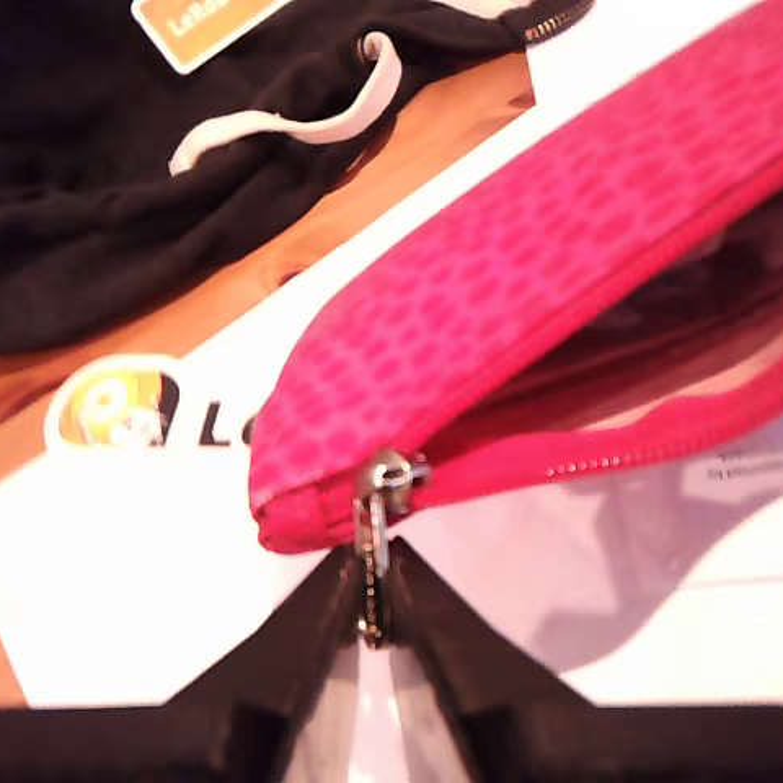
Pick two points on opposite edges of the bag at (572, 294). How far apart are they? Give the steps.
Real span ≈ 6.2 cm
Edge pixels: (496, 173), (675, 457)
Span in the image = √((675 - 496)² + (457 - 173)²) = 336 px
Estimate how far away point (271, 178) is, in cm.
28.1
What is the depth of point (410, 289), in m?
0.133
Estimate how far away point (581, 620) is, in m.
0.188
